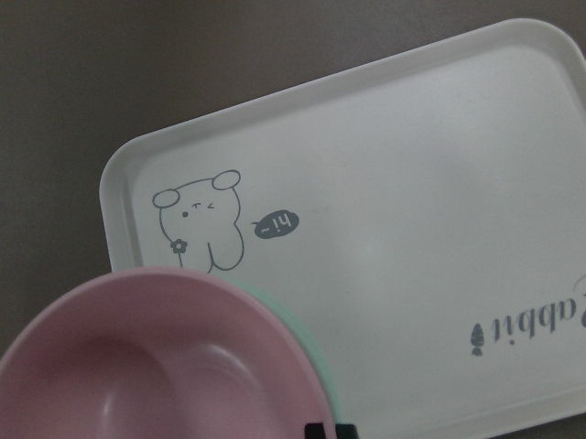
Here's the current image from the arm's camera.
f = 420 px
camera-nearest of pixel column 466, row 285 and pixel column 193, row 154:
Pixel column 466, row 285.
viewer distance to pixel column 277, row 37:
29 cm.
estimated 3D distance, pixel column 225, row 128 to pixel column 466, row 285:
18 cm.
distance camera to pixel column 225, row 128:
28 cm.
